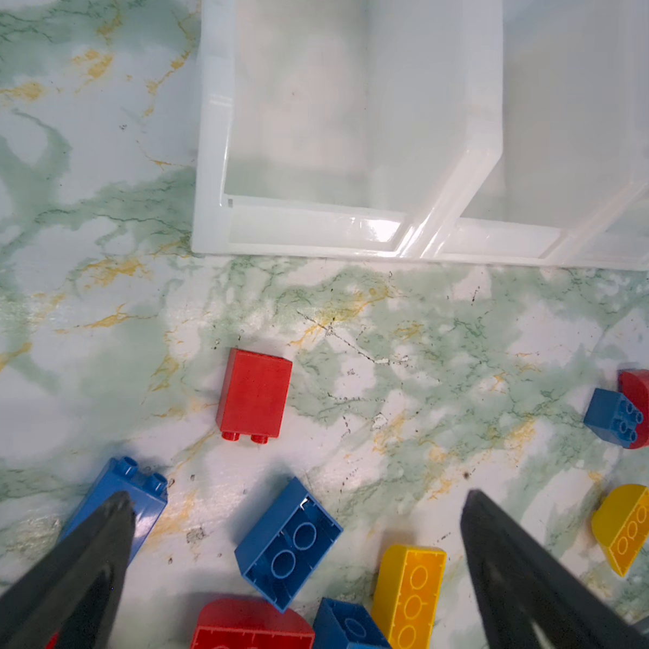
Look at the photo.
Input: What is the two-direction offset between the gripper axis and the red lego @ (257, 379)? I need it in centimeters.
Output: 1.8 centimetres to the left, 3.0 centimetres down
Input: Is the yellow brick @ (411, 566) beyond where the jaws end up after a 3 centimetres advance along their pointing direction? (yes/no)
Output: Yes
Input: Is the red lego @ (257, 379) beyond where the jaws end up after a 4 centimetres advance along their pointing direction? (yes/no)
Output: Yes
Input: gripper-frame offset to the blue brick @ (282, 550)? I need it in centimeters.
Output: 0.6 centimetres to the left, 10.3 centimetres down, 5.2 centimetres forward
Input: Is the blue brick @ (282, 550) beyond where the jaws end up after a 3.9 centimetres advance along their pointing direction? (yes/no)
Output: Yes
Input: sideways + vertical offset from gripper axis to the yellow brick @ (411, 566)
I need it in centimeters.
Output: 7.1 centimetres to the right, 14.1 centimetres down
